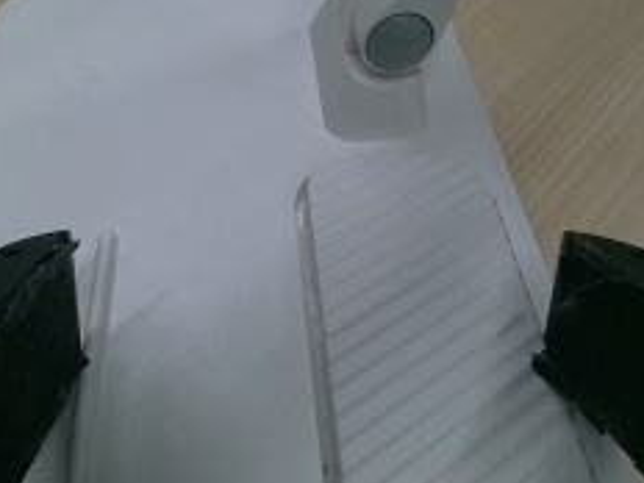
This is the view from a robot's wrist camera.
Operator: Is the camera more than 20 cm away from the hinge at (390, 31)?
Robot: no
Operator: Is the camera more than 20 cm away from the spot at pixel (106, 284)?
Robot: no
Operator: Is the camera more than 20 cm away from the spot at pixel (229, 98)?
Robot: no
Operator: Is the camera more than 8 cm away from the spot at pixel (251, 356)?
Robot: yes
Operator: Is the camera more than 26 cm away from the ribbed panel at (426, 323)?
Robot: no
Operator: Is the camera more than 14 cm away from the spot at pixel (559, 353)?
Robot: no
